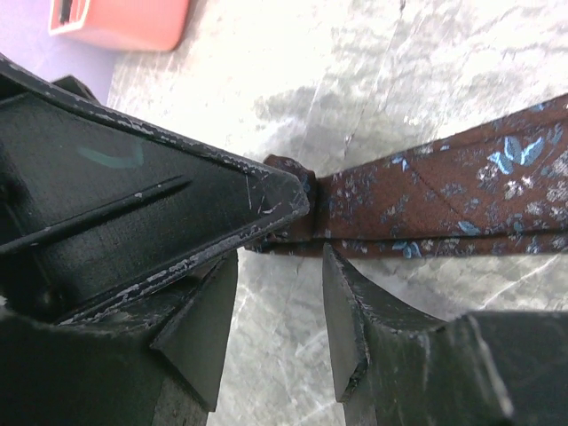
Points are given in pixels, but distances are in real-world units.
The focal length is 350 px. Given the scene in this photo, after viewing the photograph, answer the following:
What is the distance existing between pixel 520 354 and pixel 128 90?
0.53 m

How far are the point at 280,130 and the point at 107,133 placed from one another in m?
0.13

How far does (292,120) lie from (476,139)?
0.11 metres

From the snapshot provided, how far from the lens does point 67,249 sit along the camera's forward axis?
8.9 centimetres

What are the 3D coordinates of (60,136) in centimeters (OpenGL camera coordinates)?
(-6.1, 2.0, -9.2)

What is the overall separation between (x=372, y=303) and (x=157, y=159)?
0.227 feet

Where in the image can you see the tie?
(444, 195)

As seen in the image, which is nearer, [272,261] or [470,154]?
[470,154]

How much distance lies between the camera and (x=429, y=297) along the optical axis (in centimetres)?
13.7

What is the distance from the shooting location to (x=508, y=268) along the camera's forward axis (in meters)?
0.12

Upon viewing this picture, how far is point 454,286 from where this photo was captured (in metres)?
0.13

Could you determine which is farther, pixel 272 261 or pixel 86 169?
pixel 272 261

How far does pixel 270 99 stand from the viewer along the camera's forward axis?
0.23 m

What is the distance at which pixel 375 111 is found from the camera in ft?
0.54

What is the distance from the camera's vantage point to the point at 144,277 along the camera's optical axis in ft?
0.30

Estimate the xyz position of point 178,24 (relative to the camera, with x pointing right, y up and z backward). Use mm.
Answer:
(-109, 182, -337)

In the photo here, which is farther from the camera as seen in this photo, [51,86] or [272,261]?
[272,261]

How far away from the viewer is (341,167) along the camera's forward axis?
0.581 feet
